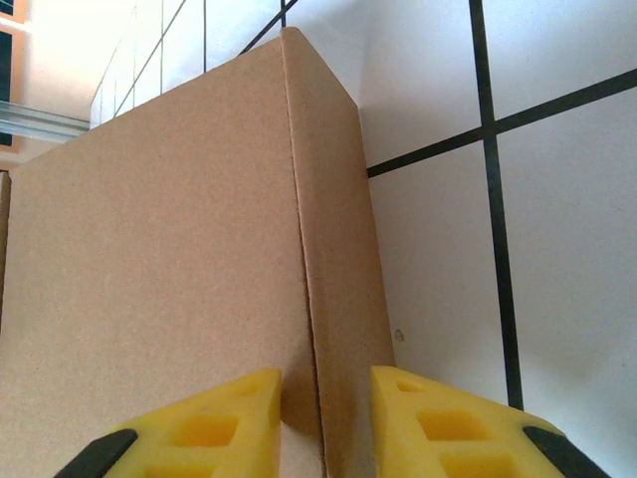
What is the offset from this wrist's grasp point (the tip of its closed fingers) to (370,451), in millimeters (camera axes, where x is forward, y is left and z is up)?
(3, -11, -17)

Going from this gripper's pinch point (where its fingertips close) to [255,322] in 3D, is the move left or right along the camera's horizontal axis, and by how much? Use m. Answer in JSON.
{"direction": "left", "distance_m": 0.018}

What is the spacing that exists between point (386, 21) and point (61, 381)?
0.176 metres

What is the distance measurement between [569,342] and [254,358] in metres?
0.076

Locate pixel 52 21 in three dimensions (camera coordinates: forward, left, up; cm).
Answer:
(48.1, 32.9, 27.4)

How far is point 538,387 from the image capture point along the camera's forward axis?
0.097 meters

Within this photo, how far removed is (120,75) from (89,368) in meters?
0.485

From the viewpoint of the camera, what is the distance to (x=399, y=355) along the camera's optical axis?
0.432 ft

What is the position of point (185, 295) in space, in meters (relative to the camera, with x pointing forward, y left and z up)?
(0.114, 0.039, -0.015)

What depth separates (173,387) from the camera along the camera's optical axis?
0.112 metres

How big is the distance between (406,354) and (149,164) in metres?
0.105

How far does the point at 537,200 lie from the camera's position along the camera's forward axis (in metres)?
0.100

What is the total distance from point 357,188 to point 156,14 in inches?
14.47

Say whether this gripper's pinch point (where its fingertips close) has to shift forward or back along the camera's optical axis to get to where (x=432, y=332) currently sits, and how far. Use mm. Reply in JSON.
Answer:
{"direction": "forward", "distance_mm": 29}

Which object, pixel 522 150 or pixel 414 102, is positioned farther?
pixel 414 102

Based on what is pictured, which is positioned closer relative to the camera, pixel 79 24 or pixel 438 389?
pixel 438 389

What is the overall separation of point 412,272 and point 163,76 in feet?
1.077

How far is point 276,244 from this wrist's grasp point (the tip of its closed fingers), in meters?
0.037

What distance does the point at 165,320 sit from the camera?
0.117 m

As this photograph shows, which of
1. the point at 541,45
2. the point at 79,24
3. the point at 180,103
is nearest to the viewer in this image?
the point at 541,45

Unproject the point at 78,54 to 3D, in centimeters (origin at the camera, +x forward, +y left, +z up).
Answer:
(54.5, 33.6, 26.4)

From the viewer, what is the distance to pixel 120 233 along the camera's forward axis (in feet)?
0.432

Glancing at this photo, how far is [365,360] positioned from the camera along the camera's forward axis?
0.108 meters

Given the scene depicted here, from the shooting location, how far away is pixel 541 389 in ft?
0.316

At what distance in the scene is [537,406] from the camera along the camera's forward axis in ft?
0.318

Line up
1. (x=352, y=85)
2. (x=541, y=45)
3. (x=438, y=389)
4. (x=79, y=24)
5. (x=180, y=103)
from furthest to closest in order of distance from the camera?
(x=79, y=24)
(x=352, y=85)
(x=180, y=103)
(x=541, y=45)
(x=438, y=389)

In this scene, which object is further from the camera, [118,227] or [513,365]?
[118,227]
